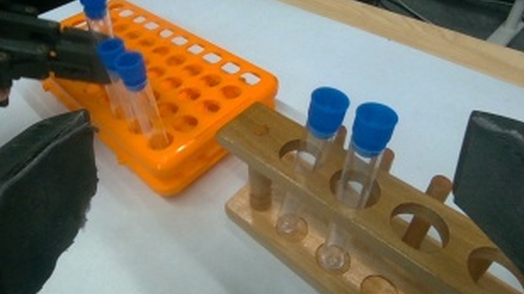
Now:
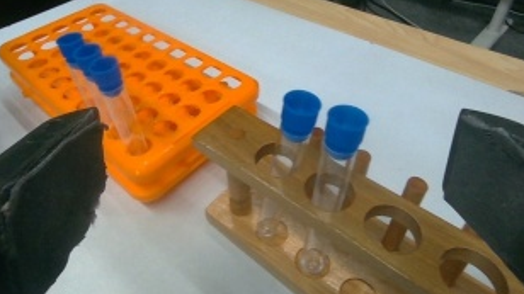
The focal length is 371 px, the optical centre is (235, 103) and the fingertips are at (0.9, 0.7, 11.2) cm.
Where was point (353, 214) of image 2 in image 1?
[378, 212]
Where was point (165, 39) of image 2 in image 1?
[183, 35]
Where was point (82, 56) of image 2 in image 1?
[106, 51]
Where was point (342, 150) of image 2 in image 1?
[371, 148]
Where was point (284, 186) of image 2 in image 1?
[309, 182]
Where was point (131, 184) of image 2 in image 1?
[153, 178]
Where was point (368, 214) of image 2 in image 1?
[393, 212]
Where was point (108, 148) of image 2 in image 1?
[129, 143]
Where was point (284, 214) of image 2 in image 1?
[306, 211]
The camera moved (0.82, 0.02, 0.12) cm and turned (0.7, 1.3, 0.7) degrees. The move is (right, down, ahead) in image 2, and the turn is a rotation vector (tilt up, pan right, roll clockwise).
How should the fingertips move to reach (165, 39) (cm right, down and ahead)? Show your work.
Same point in image 1: (183, 35)
Lens distortion: small, but the shift is too small to rely on once the turn is undone
Depth by eye ≈ 35.0 cm
Right of the camera = (x - centre x) · depth / focal length = (165 - 235) · 35.0 / 371 = -6.6 cm
Down from the camera = (y - centre y) · depth / focal length = (39 - 103) · 35.0 / 371 = -6.0 cm
From the fingertips = (right, down, depth) - fingertips = (-6.6, -6.0, 35.0) - (0.9, 0.7, 11.2) = (-7.5, -6.7, 23.8) cm
Between the fingers? no
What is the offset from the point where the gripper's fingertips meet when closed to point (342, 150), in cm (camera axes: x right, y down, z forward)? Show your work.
Same point in image 1: (371, 148)
Lens distortion: small
With the camera's turn undone = (371, 148) rotated by (-0.7, -1.3, -0.7) degrees = (362, 151)
Disparity in x = 362 - 342 = 20 px
Pixels from centre = 362 - 235 = 127 px
Depth = (focal length · move right - pixels from centre · move ahead) / disparity = (371 · 0.82 - 127 · 0.12) / 20 = (304.22 - 15.24) / 20 = 288.98 / 20 = 14.4 cm
Right of the camera = (x - centre x) · depth / focal length = (342 - 235) · 14.4 / 371 = 4.2 cm
Down from the camera = (y - centre y) · depth / focal length = (150 - 103) · 14.4 / 371 = 1.8 cm
From the fingertips = (right, down, depth) - fingertips = (4.2, 1.8, 14.4) - (0.9, 0.7, 11.2) = (3.3, 1.1, 3.2) cm
Between the fingers? no
